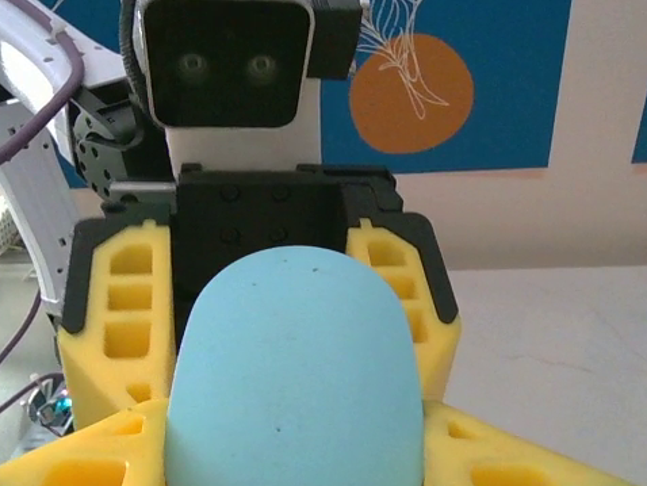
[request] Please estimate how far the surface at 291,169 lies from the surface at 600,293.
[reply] 65.5 cm.
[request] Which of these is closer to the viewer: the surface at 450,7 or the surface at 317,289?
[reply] The surface at 317,289.
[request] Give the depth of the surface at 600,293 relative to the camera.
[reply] 71.4 cm.
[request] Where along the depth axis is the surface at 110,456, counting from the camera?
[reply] 7.0 cm.
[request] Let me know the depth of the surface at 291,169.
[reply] 18.3 cm.
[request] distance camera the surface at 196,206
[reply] 16.7 cm.
